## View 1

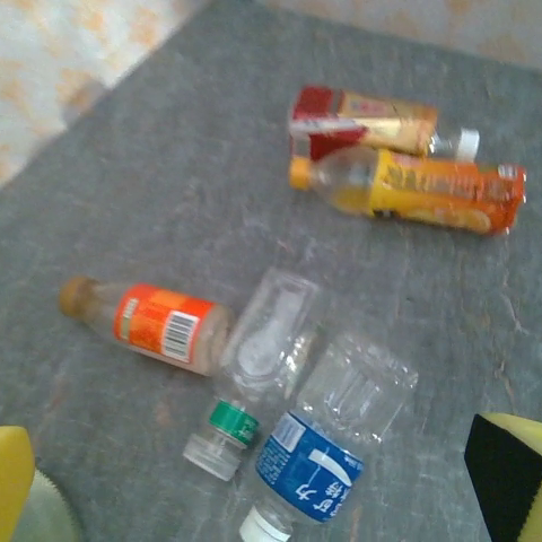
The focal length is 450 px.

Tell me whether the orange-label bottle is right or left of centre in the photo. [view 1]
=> Left.
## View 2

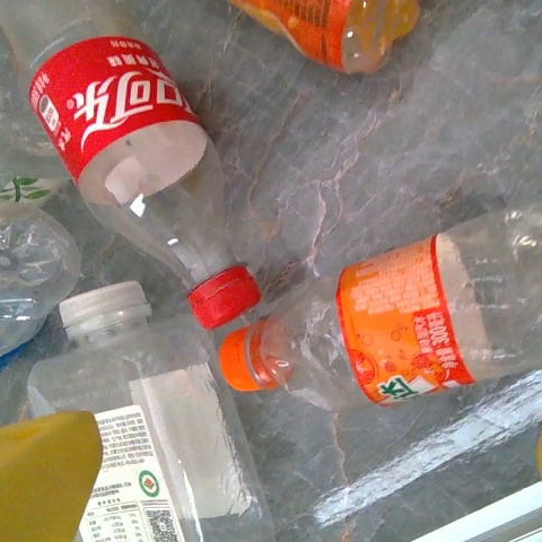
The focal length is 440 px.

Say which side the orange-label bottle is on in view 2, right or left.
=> Right.
